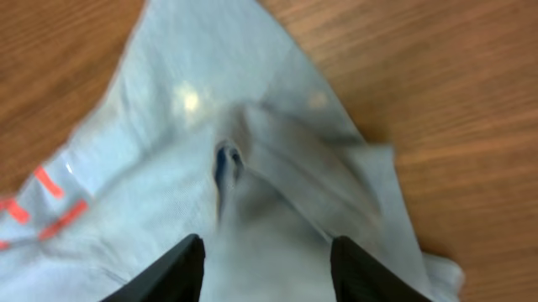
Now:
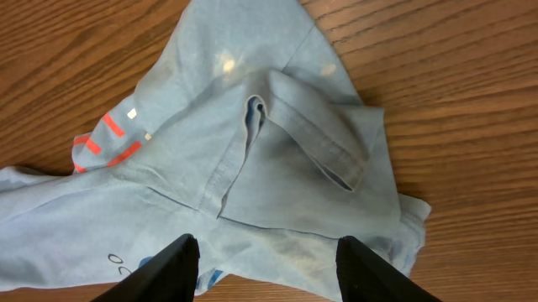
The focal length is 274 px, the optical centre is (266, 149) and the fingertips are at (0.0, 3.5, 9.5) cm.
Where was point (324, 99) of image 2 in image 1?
[315, 139]
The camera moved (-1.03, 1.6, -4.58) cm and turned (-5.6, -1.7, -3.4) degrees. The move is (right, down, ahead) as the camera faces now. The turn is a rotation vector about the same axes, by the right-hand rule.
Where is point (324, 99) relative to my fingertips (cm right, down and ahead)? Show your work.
Match in image 1: (315, 139)
Lens distortion: small
With the camera's turn undone = (315, 139) rotated by (5.6, 1.7, 3.4) degrees = (325, 115)
Disparity in y = 115 - 99 = 16 px
Pixels from centre = 115 - 149 = -34 px
Depth = (focal length · move down - pixels from centre · move ahead) / disparity = (274 · 1.6 - (-34) · (-4.58)) / 16 = (438.4 - 155.72) / 16 = 282.68 / 16 = 17.7 cm
Right of the camera = (x - centre x) · depth / focal length = (324 - 266) · 17.7 / 274 = 3.7 cm
Down from the camera = (y - centre y) · depth / focal length = (99 - 149) · 17.7 / 274 = -3.2 cm
Offset = (right, down, depth) - fingertips = (3.7, -3.2, 17.7) - (0.0, 3.5, 9.5) = (3.7, -6.7, 8.2) cm
Would the fingertips close on that exact spot? no
